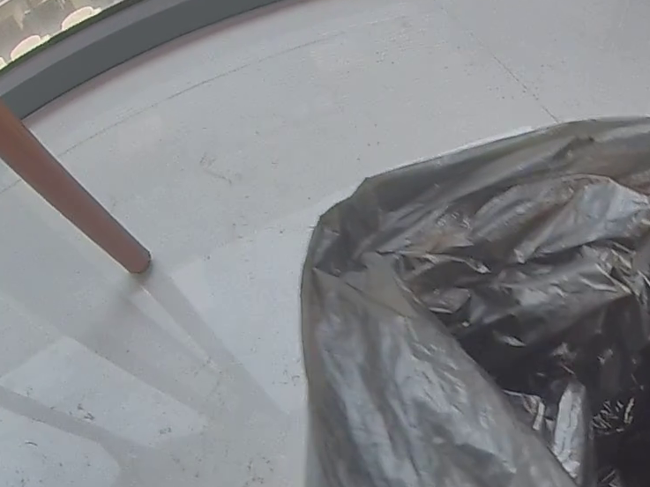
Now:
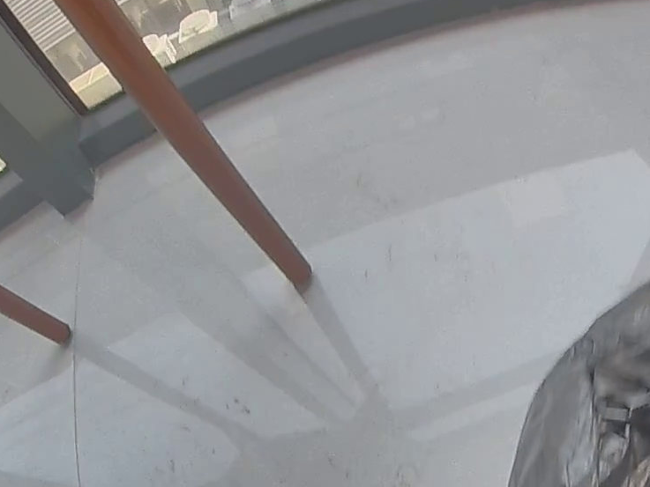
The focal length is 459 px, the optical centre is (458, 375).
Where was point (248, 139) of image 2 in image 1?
[98, 126]
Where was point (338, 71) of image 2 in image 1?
[192, 50]
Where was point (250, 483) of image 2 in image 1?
out of view
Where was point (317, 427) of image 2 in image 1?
[165, 426]
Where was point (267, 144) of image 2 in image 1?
[114, 130]
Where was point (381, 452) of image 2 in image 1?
[232, 446]
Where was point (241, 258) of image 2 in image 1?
[85, 252]
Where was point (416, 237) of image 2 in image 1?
[264, 212]
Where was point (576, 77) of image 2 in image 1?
[439, 39]
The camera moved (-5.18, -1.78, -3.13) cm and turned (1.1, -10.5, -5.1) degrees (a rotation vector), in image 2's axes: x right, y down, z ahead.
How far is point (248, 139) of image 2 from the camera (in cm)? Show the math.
Match in image 1: (98, 126)
Lens distortion: too large to triangulate
Depth by eye ≈ 55.3 cm
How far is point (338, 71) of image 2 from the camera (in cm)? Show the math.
Match in image 1: (192, 50)
Lens distortion: too large to triangulate
Depth by eye ≈ 58.8 cm
